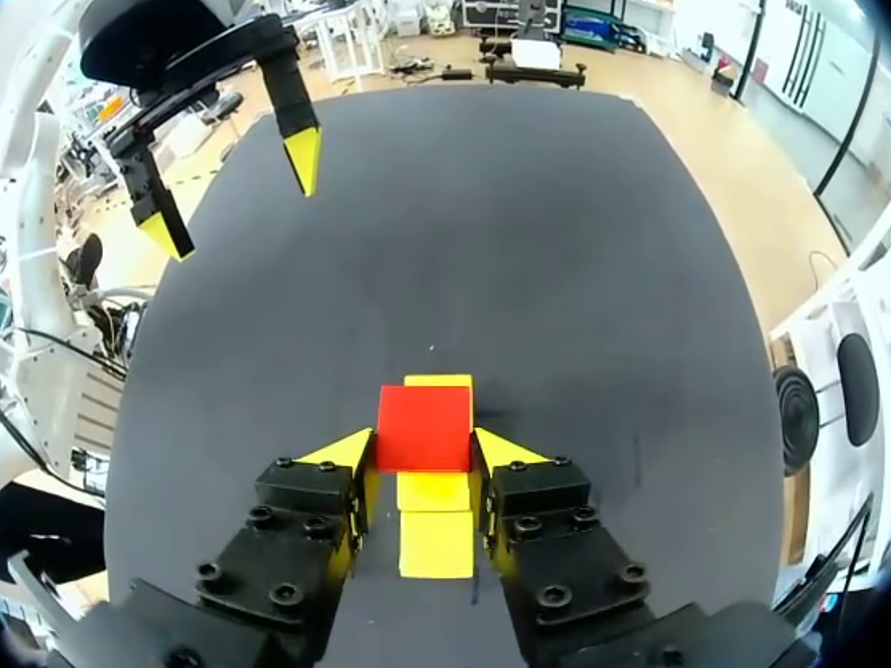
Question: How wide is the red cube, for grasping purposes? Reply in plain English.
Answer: It measures about 3.2 centimeters.

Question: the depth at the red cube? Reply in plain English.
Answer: Depth: 11.2 centimeters.

